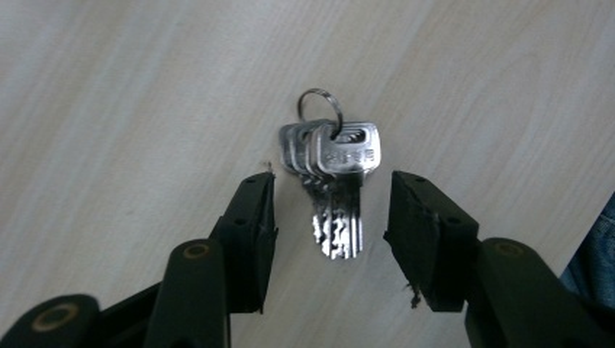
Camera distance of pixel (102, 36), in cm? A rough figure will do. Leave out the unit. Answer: 12
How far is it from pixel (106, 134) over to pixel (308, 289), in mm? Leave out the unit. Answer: 102
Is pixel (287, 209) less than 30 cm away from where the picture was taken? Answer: yes
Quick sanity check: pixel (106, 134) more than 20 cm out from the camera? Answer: no
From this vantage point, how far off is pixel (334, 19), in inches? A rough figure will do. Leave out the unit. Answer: 5
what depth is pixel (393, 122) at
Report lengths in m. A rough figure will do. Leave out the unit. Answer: 0.13
